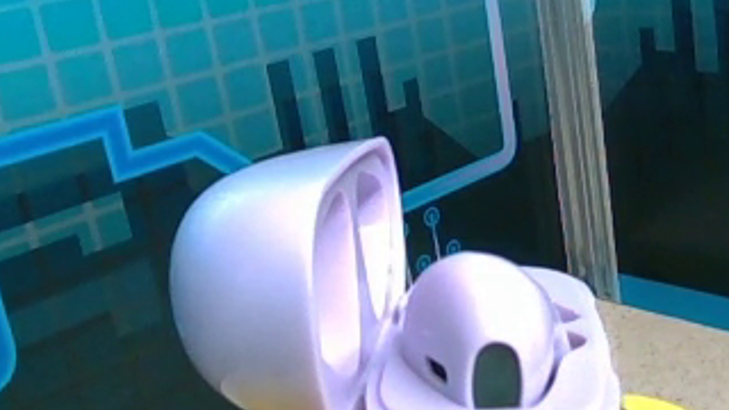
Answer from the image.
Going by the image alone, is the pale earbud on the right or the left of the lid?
right
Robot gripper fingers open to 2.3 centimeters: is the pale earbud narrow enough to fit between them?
Yes.
